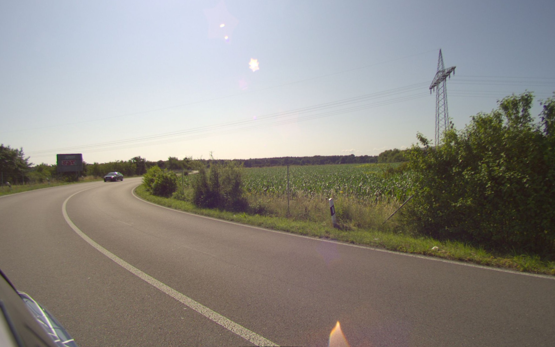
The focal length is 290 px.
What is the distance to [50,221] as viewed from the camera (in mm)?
10095

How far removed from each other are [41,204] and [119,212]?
6690 mm

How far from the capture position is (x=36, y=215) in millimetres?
11584

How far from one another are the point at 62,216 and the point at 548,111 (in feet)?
49.1

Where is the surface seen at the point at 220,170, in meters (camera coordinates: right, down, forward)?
(-2.55, -0.09, 13.85)

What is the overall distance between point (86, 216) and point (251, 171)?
7104 mm

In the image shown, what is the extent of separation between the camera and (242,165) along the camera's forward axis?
533 inches

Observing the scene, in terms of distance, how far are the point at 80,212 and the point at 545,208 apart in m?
15.3

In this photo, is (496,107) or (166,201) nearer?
(496,107)

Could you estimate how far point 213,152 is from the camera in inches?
576

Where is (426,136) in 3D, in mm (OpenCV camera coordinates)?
(3758, -866, 7086)

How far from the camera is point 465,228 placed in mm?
6384

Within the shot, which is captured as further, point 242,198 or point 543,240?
point 242,198

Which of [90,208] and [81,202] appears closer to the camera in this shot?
[90,208]

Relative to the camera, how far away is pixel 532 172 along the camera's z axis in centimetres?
565

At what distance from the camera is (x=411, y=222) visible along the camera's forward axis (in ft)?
25.6

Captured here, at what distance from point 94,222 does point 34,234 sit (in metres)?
2.05

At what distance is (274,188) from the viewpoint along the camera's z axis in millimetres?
17152

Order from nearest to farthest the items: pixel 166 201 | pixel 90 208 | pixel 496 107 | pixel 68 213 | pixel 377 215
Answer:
pixel 496 107 → pixel 377 215 → pixel 68 213 → pixel 90 208 → pixel 166 201

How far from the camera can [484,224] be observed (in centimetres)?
626

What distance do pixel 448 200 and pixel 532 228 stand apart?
1.64 m

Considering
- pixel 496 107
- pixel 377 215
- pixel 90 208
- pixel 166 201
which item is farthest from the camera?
pixel 166 201

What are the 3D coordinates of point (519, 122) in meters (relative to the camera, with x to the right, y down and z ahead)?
(4.98, -0.99, 5.83)
